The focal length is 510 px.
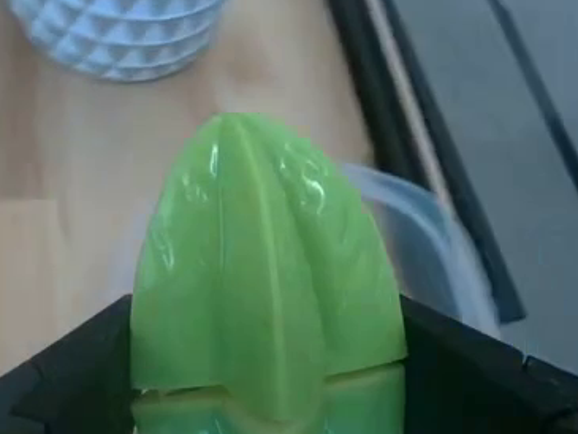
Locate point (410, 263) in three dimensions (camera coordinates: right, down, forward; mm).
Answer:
(61, 24, 275)

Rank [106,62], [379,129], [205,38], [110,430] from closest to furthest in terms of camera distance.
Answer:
[110,430] < [106,62] < [205,38] < [379,129]

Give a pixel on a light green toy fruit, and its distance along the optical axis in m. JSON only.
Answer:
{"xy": [266, 308], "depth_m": 0.083}

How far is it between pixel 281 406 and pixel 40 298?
179 mm

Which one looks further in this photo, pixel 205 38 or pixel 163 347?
pixel 205 38

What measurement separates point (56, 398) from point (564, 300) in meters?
1.676

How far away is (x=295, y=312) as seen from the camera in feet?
0.276

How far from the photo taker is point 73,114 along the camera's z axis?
26.8 centimetres

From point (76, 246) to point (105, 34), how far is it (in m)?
0.107

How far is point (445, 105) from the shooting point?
1.712m

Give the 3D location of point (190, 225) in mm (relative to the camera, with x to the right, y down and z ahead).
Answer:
(-17, 1, 86)

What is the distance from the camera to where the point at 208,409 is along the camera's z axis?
86 millimetres

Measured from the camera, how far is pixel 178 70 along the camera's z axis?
307 millimetres

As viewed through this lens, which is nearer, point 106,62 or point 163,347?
point 163,347

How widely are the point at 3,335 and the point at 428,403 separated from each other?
191 millimetres

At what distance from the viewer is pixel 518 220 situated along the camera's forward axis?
1601 mm

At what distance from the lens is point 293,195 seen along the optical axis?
0.089 m

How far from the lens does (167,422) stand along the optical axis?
8.6 centimetres
